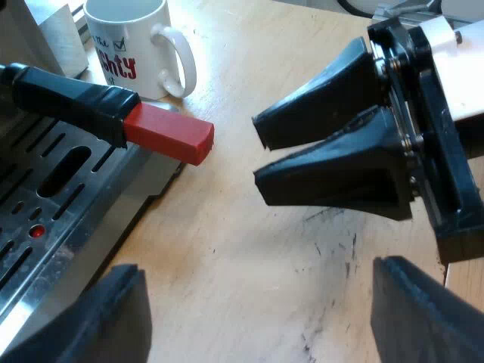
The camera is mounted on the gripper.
[request] If I'm looking through this camera, how far away is the drip tray, in metres?
[reply] 0.337 meters
[request] Work out how long the red block is. Use metres.
[reply] 0.049 meters
[request] Before the grasp: does the red block fit within a 0.056 meters grip aperture? (yes/no)
[reply] yes
[request] What's the z-distance of the white mug from the camera, in metres?
[reply] 0.446 meters
